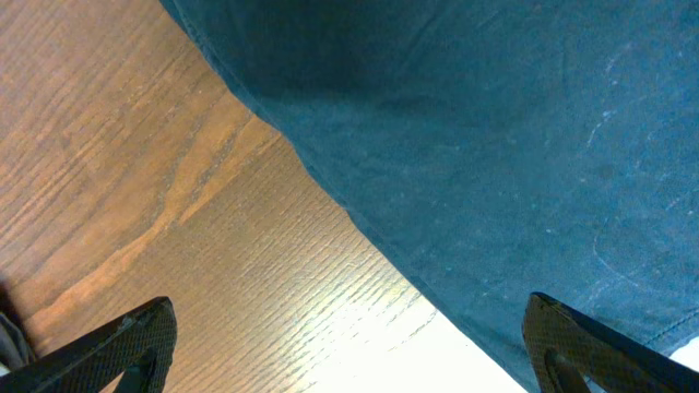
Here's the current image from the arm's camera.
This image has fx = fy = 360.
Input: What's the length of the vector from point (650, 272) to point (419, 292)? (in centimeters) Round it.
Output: Roughly 15 centimeters in a straight line.
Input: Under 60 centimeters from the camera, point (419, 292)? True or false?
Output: true
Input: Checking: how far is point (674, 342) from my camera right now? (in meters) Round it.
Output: Estimated at 0.23 meters.
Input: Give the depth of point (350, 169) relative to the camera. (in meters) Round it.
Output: The camera is 0.23 meters from point (350, 169).
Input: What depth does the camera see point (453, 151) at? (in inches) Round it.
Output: Approximately 9 inches.
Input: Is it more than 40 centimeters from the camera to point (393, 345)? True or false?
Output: false
